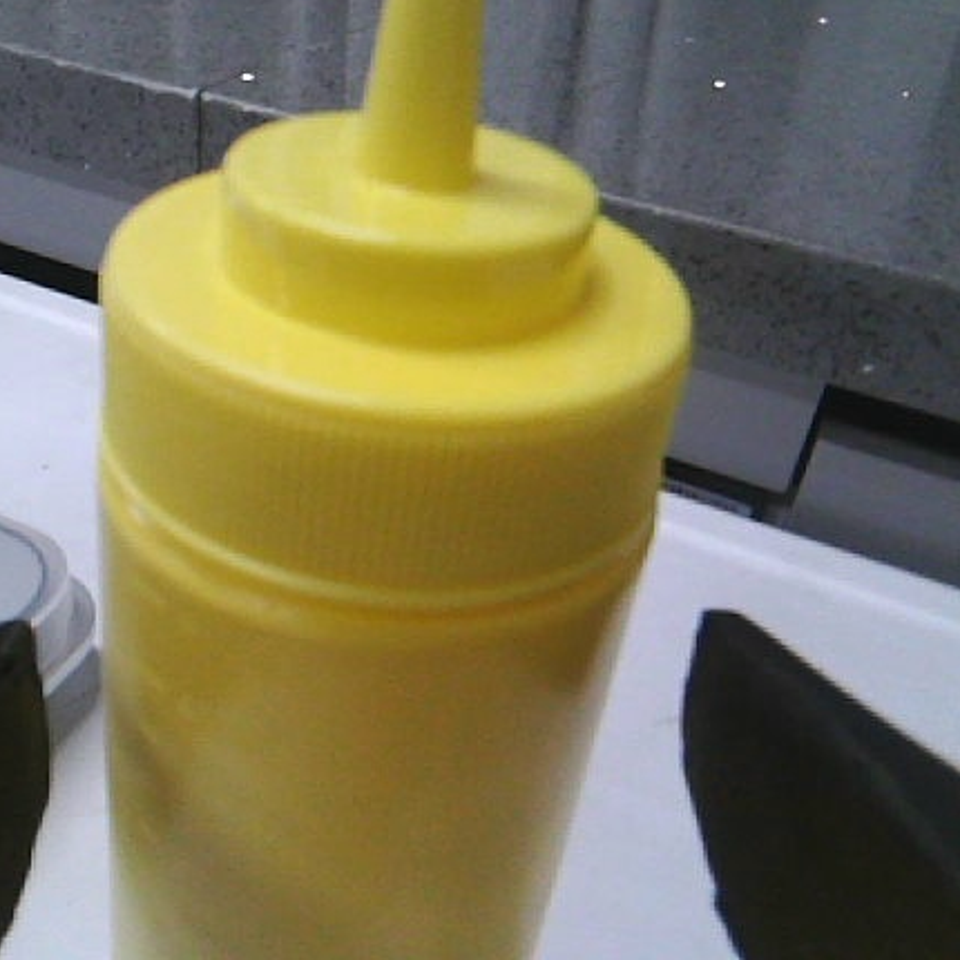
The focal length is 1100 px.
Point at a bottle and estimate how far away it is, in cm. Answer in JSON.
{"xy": [398, 369], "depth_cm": 9.4}
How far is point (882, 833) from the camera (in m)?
0.075
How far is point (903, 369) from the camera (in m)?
0.316
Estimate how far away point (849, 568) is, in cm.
34.7
